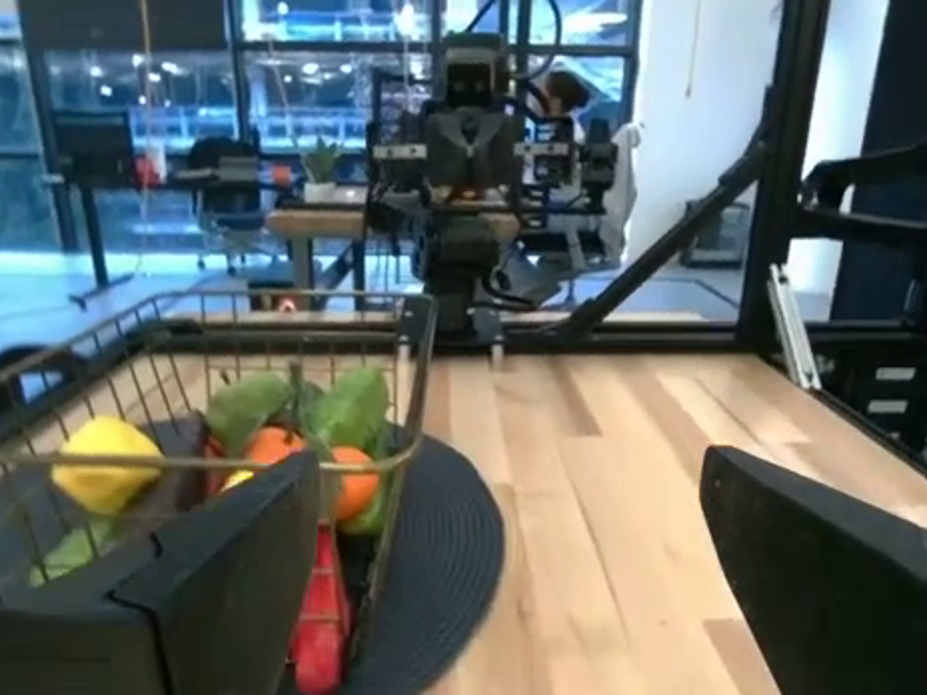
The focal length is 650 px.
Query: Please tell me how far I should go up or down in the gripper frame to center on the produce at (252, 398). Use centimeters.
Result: Down by 10.8 centimeters.
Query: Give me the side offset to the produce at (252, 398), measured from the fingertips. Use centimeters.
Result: Left by 14.1 centimeters.
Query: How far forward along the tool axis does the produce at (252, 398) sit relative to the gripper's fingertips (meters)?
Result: 0.292 meters.
